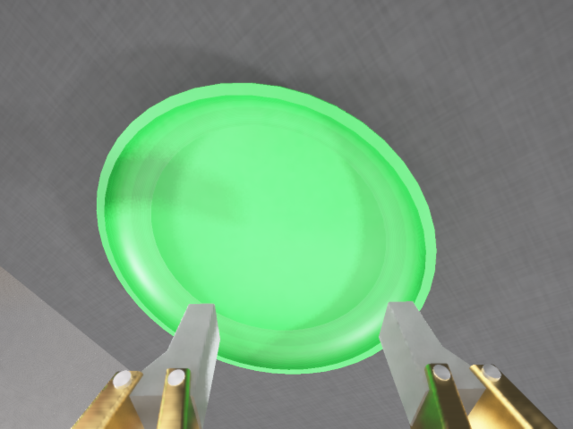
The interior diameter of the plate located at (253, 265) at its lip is 17.3 cm.
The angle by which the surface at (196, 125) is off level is 32 deg.
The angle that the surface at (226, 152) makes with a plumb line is 90 deg.
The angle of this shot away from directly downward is 29 deg.
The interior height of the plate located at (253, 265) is 1.9 cm.
